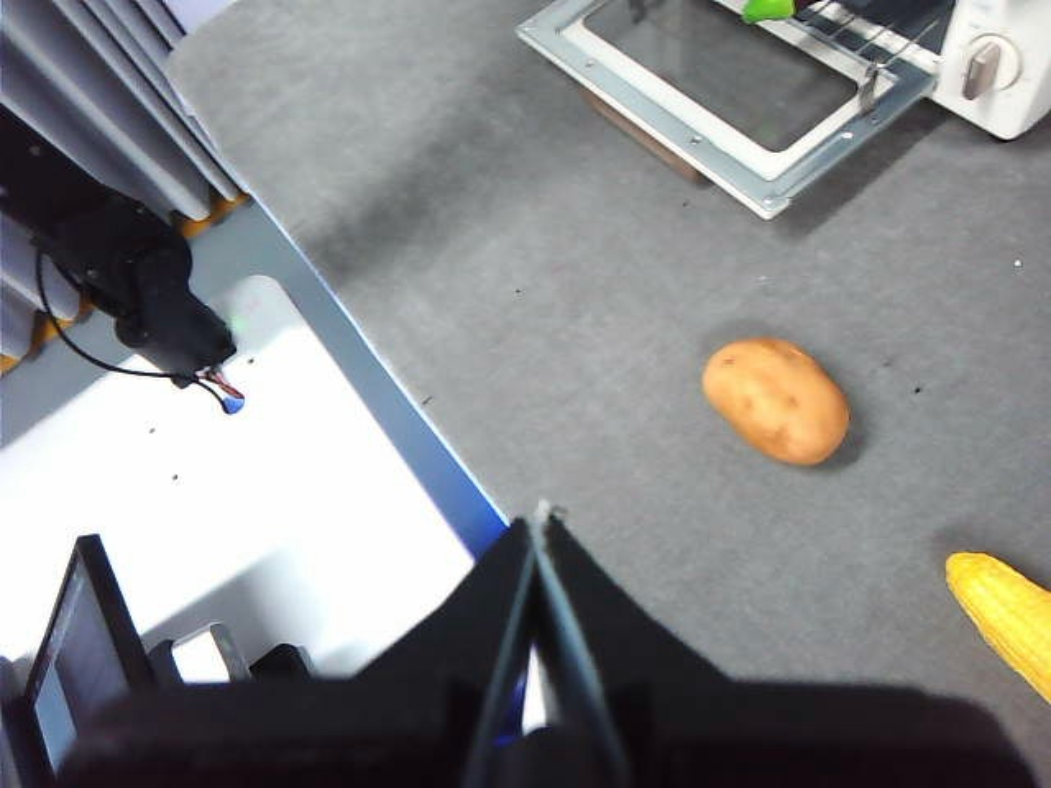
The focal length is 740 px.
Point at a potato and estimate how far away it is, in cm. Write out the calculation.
Position in the image: (764, 384)
Edge pixels: (726, 347), (832, 452)
Span in the image = √((832 - 726)² + (452 - 347)²) = 149 px
Real span ≈ 8.7 cm
Distance from the camera = focal length · real span / span in the image = 740 · 8.7 / 149 = 43.2 cm
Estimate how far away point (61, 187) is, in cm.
44.5
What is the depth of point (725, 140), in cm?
52.8
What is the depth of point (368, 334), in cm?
57.6
